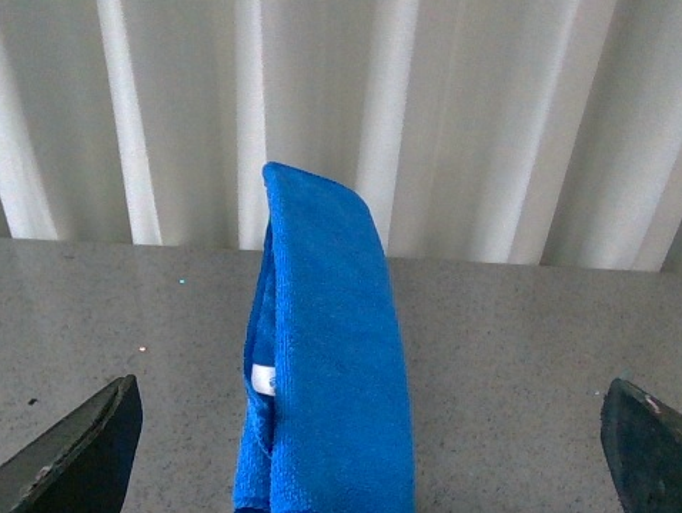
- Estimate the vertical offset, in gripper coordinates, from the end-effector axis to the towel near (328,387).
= 5.4 inches down
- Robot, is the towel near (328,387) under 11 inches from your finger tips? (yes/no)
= Yes
